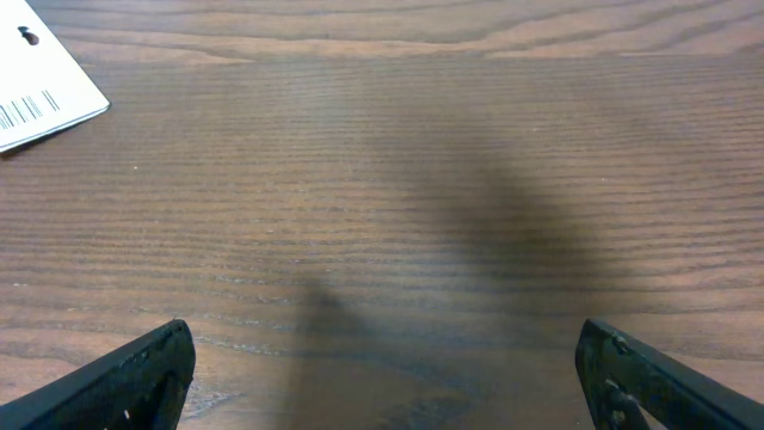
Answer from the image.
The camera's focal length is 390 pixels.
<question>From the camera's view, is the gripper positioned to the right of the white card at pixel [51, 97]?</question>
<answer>yes</answer>
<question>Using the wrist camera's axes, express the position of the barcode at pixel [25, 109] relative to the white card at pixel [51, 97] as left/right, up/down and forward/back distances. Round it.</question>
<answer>left by 1cm, down by 1cm and back by 1cm</answer>
